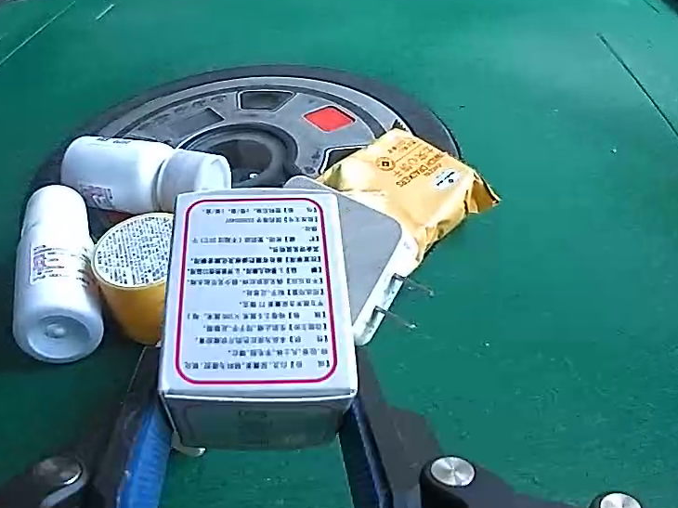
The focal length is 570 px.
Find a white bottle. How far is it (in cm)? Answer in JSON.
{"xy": [57, 304], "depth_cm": 19.1}
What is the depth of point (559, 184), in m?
0.255
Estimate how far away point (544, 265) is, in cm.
21.7
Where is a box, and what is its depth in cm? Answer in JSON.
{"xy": [258, 366], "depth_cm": 9.5}
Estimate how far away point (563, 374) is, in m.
0.175
